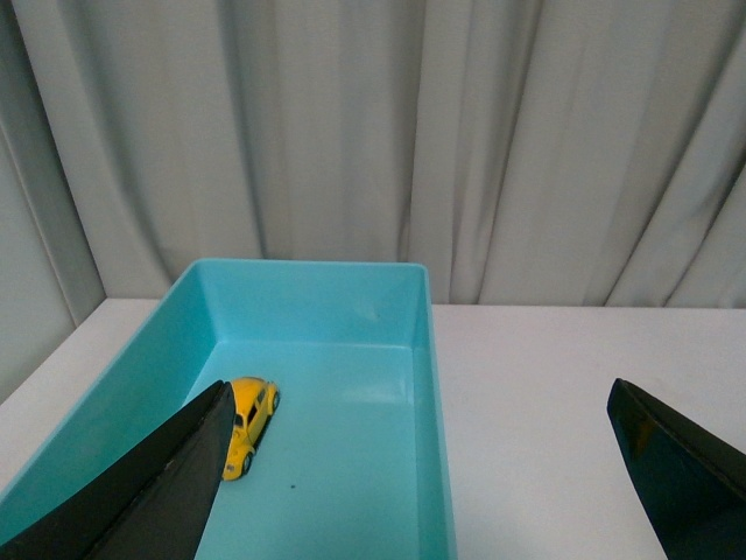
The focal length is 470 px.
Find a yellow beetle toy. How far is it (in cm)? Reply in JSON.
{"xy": [250, 422], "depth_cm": 36.5}
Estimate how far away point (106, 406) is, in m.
0.320
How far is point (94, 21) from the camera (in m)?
0.411
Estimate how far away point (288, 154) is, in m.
0.456
